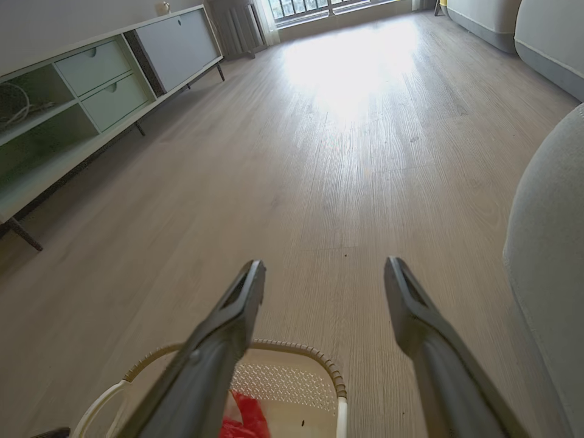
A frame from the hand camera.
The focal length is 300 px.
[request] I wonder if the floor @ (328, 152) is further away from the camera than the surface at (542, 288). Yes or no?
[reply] Yes.
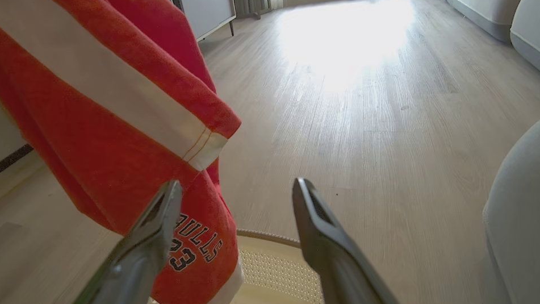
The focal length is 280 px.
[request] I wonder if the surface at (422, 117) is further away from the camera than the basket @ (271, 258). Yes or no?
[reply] Yes.
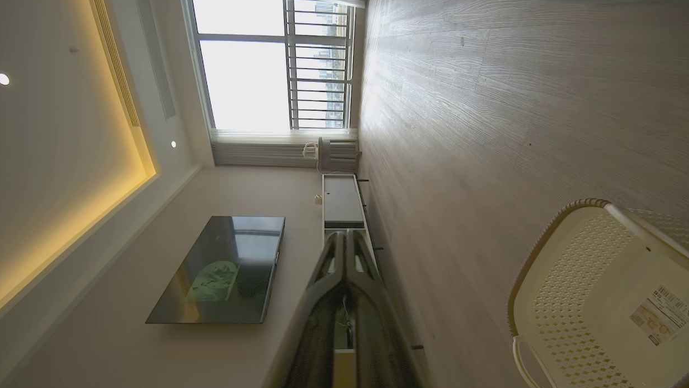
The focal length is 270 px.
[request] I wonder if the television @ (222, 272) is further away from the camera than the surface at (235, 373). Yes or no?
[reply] Yes.
